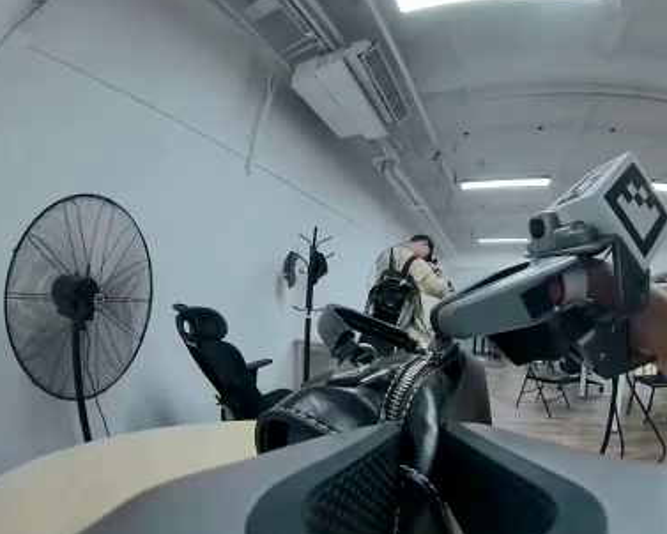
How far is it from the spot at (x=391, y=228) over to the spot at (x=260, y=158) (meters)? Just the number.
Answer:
2.591
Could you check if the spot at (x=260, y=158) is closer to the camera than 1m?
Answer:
No
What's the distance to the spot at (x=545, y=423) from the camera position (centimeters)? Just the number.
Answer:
172.3
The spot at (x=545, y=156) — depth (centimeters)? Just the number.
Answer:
313.4
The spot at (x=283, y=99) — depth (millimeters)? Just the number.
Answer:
2307
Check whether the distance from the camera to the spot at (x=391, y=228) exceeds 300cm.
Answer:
Yes
